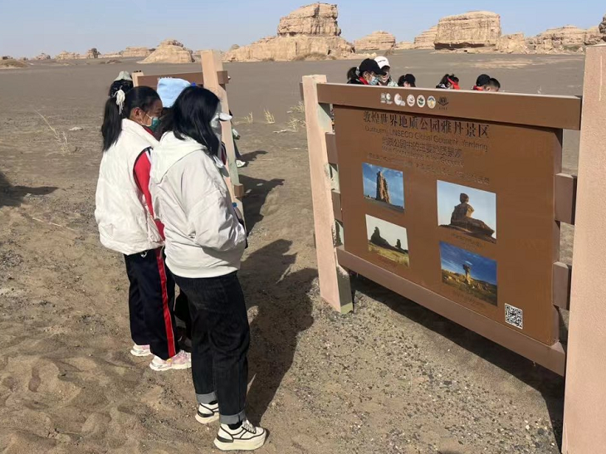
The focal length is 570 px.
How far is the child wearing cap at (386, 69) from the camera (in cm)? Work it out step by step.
Edge pixels: (382, 56), (388, 86)
Physical span ≈ 37.4 cm
Span in the image = √((388 − 382)² + (86 − 56)²) = 31 px
Depth = focal length × physical span / span in the image = 570 × 37.4 / 31 = 687.7 cm
